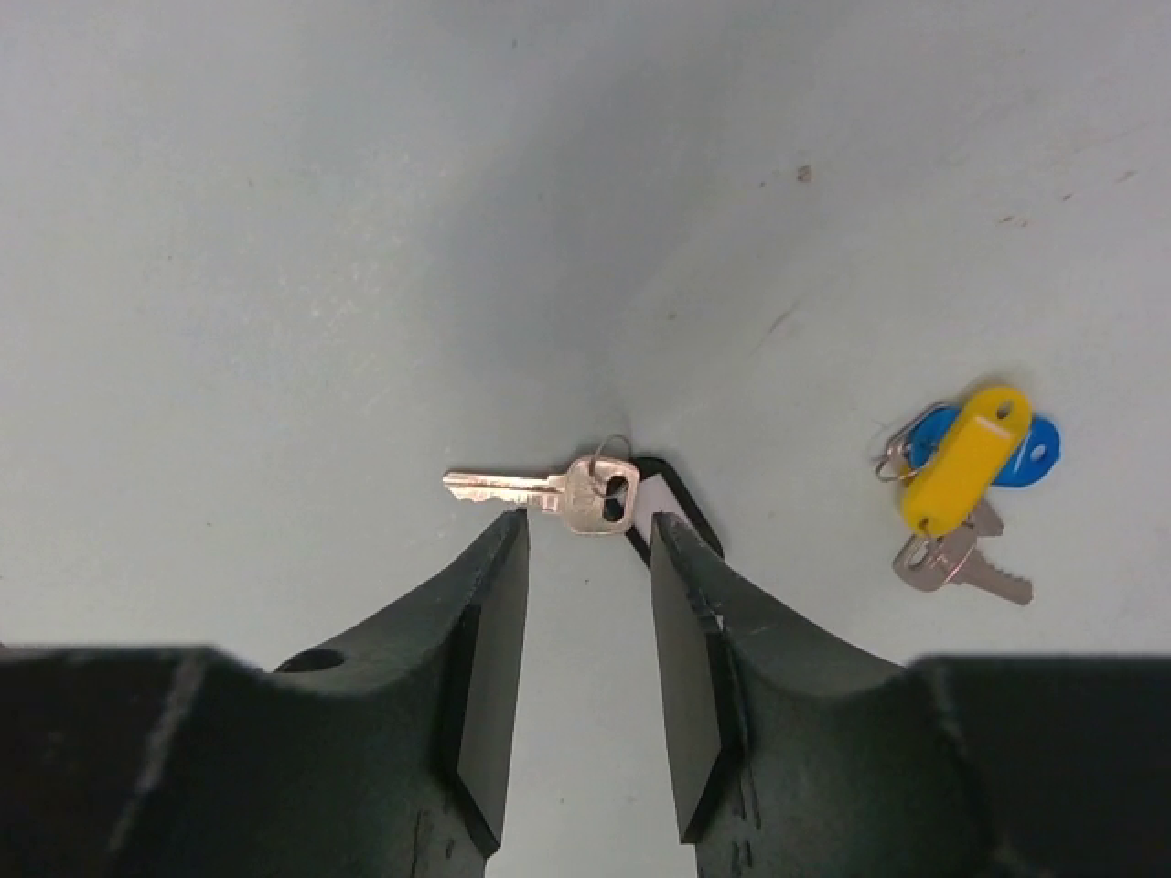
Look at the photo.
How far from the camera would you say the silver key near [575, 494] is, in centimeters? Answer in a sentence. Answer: Measured from the camera, the silver key near [575, 494] is 19.8 centimeters away.
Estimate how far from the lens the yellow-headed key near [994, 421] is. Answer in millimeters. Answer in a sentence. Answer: From where the picture was taken, the yellow-headed key near [994, 421] is about 197 millimeters away.
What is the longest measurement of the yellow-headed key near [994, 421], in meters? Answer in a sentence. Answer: The true length of the yellow-headed key near [994, 421], not its pixel size, is 0.048 meters.
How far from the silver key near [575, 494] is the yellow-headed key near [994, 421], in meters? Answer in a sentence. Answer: The distance from the yellow-headed key near [994, 421] to the silver key near [575, 494] is 0.118 meters.
